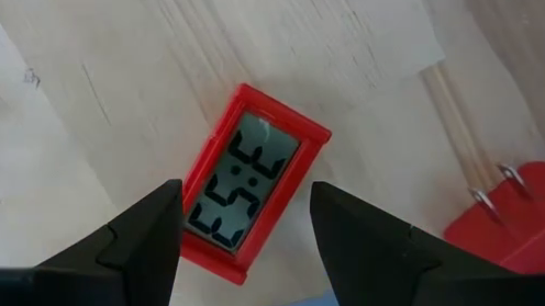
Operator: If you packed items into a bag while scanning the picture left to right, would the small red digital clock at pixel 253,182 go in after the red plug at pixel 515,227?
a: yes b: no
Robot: b
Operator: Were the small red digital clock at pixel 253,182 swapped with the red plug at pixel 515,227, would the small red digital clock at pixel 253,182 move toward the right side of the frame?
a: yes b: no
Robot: a
